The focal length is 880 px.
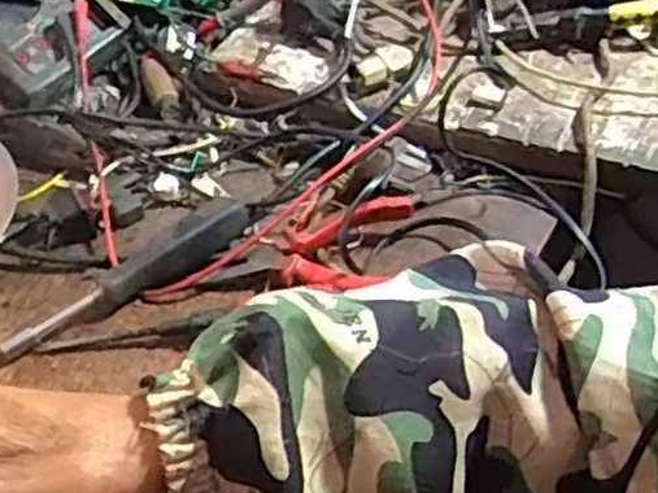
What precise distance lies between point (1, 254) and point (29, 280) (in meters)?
0.03

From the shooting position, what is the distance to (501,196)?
1.937ft

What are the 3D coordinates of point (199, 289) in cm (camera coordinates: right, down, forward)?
(-7.8, 2.6, 52.7)

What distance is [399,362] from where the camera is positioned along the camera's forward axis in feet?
1.08

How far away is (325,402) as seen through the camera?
0.31 m

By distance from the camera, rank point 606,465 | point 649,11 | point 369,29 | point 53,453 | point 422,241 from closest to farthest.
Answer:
point 53,453
point 606,465
point 422,241
point 649,11
point 369,29

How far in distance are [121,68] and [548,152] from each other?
1.157ft

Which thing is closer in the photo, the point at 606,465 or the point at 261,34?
the point at 606,465

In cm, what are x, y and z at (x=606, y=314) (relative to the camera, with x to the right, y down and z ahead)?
(11.6, 2.9, 36.8)

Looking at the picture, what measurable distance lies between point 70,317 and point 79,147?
0.511 ft

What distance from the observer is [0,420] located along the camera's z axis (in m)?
0.28

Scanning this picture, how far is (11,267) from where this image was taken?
543 millimetres

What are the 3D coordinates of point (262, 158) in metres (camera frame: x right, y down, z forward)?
(-0.047, -0.062, 0.627)

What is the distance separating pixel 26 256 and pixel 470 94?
31.6cm

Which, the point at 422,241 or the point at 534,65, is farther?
the point at 534,65

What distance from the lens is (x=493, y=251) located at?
40.8 cm

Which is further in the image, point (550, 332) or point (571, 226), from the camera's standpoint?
point (571, 226)

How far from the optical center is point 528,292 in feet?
1.30

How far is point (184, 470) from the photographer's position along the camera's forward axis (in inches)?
11.41

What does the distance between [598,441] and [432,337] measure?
0.08m

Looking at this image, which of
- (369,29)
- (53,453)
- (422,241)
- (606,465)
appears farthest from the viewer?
(369,29)

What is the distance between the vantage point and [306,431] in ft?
1.02

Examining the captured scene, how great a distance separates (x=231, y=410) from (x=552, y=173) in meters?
0.36
